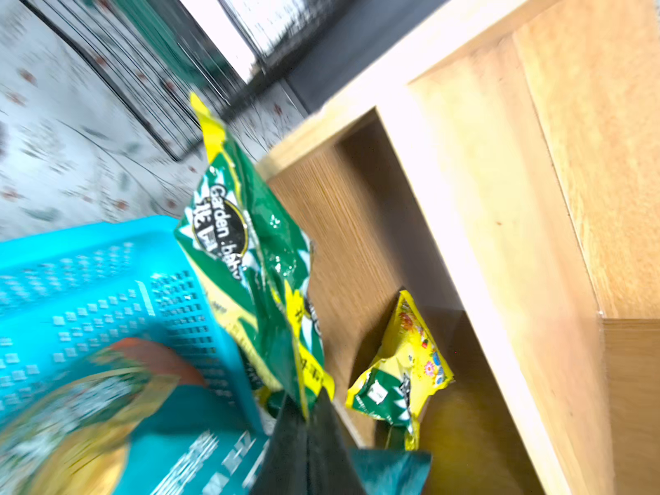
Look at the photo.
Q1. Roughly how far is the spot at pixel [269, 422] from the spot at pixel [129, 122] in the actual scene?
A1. 37.6 cm

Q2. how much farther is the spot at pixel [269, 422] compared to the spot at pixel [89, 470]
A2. 20.1 cm

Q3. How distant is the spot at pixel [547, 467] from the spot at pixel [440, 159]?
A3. 15.3 cm

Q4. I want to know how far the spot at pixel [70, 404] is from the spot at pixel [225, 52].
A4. 28.3 cm

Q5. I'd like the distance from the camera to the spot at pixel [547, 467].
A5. 14.7 cm

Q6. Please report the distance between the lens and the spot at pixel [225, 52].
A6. 24.7 cm

